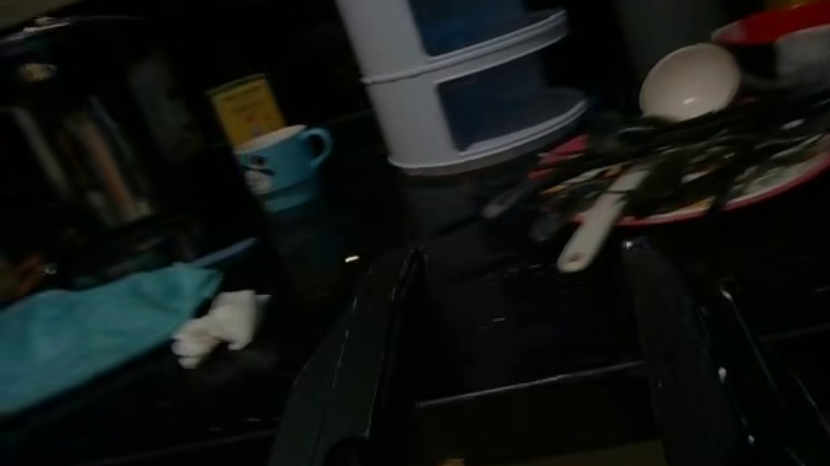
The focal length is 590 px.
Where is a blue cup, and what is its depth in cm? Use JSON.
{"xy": [279, 161], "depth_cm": 65.5}
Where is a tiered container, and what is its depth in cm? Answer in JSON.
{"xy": [456, 60], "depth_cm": 56.8}
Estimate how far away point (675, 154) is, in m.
0.398
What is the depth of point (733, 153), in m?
0.382
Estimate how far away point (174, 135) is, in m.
0.672
